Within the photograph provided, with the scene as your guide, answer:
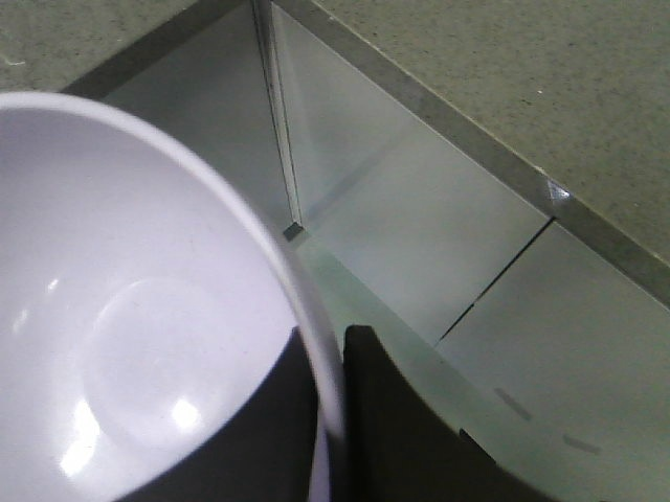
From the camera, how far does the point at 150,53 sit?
1.723 feet

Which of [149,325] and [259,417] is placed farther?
[149,325]

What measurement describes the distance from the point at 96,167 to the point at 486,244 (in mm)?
522

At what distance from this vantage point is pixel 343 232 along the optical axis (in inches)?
38.06

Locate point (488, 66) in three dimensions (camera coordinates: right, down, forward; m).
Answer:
(0.139, -0.152, 0.472)

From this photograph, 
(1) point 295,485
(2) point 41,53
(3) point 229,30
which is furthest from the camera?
(3) point 229,30

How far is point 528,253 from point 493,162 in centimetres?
12.1

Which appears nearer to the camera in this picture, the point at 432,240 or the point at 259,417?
the point at 259,417

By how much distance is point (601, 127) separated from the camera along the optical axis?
1.451ft

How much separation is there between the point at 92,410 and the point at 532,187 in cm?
39.8

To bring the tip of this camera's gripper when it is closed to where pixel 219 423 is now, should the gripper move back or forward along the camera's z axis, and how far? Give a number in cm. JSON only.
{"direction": "forward", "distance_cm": 2.1}

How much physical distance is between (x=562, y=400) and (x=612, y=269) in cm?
34.6

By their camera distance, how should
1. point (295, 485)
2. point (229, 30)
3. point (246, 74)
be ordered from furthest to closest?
1. point (246, 74)
2. point (229, 30)
3. point (295, 485)

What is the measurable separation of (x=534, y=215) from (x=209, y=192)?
422mm

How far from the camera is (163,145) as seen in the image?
9.5cm

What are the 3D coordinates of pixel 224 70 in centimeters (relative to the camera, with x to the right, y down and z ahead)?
(-13.4, -20.1, 63.8)

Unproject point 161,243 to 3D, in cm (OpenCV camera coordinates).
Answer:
(-4.6, 0.2, 13.9)

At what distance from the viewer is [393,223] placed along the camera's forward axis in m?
0.760

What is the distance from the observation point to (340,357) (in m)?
0.100

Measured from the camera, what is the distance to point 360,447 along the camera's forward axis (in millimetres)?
79

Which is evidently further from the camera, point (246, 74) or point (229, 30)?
point (246, 74)

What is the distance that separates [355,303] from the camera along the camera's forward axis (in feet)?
4.001

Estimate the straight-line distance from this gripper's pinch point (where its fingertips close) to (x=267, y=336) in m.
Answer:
0.022

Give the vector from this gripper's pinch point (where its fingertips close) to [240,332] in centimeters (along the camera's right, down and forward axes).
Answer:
(-2.5, -0.4, 1.8)

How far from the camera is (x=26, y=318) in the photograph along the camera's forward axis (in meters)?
0.150

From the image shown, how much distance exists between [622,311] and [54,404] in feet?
1.575

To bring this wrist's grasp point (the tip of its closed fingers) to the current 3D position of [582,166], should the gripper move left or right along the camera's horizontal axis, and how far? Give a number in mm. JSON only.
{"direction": "right", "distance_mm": 203}
